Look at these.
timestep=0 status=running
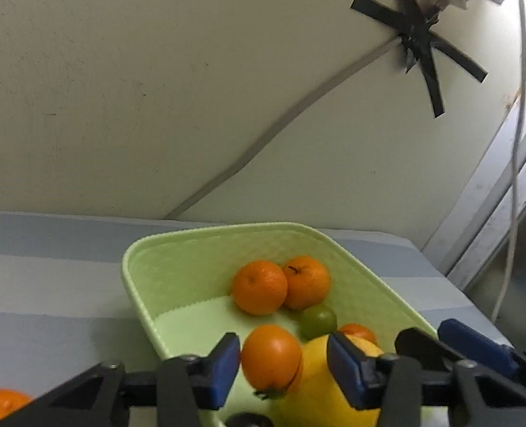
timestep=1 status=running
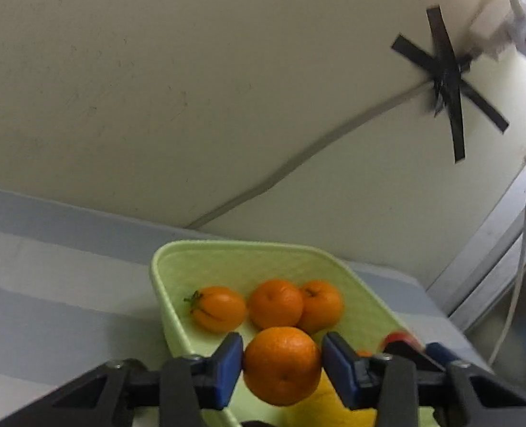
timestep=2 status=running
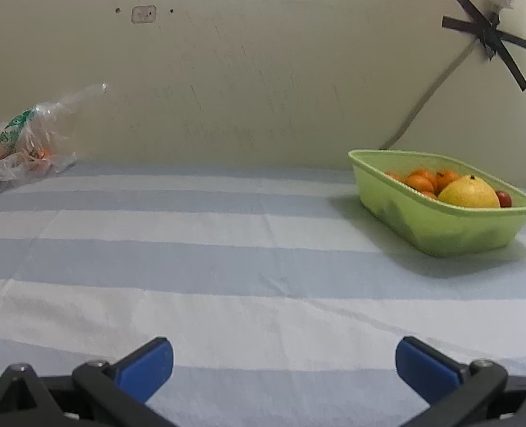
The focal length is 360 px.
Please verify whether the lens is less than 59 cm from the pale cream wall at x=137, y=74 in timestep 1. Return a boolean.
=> true
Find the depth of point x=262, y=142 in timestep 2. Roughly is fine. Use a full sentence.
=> Seen from the camera, point x=262, y=142 in timestep 2 lies at a depth of 50 cm.
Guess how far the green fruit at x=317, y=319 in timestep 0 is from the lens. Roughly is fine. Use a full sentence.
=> The green fruit at x=317, y=319 in timestep 0 is at a depth of 24 cm.
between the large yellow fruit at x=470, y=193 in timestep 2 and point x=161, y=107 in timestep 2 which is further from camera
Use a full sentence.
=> Checking the large yellow fruit at x=470, y=193 in timestep 2 against point x=161, y=107 in timestep 2, the farther from the camera turns out to be point x=161, y=107 in timestep 2.
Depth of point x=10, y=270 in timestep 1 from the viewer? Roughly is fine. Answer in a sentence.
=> The distance between the camera and point x=10, y=270 in timestep 1 comes out to 19 cm.
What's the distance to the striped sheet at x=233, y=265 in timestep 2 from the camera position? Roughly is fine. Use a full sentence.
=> The striped sheet at x=233, y=265 in timestep 2 sits 26 cm from the camera.
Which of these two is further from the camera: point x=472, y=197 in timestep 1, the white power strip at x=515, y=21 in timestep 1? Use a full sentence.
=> Of point x=472, y=197 in timestep 1 and the white power strip at x=515, y=21 in timestep 1, the one with the larger depth is point x=472, y=197 in timestep 1.
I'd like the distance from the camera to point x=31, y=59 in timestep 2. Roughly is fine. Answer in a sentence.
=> The distance between the camera and point x=31, y=59 in timestep 2 comes out to 40 cm.
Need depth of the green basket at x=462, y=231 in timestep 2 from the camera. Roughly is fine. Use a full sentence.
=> Seen from the camera, the green basket at x=462, y=231 in timestep 2 lies at a depth of 26 cm.
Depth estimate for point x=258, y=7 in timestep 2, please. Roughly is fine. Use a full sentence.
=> Point x=258, y=7 in timestep 2 appears at a camera distance of 41 cm.
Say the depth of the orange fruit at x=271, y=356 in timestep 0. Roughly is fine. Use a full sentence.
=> The image puts the orange fruit at x=271, y=356 in timestep 0 at a depth of 14 cm.
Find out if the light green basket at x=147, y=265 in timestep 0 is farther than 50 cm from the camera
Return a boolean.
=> false
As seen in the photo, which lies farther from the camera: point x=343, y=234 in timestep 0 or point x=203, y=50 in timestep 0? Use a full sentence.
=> Of the pair point x=343, y=234 in timestep 0 and point x=203, y=50 in timestep 0, the one farther out is point x=343, y=234 in timestep 0.
